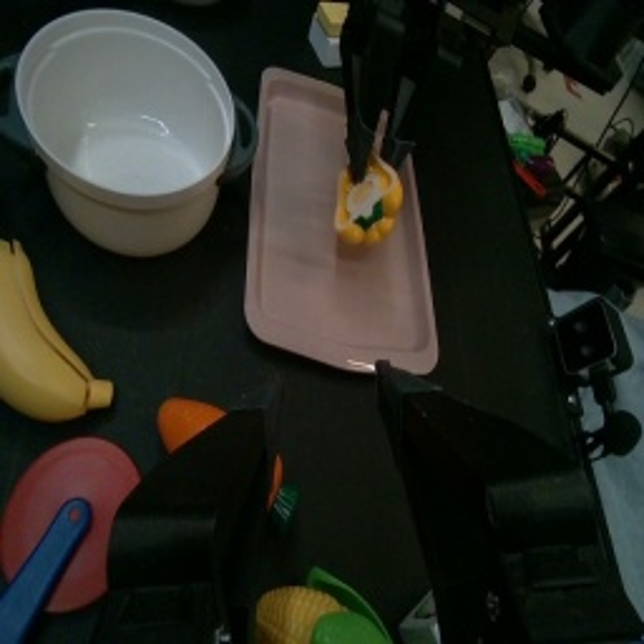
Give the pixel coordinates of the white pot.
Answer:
(122, 129)

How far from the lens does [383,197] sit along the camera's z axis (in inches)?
11.18

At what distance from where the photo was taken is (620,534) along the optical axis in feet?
1.252

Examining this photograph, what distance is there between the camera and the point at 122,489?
8.29 inches

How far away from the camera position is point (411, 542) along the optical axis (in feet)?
0.855
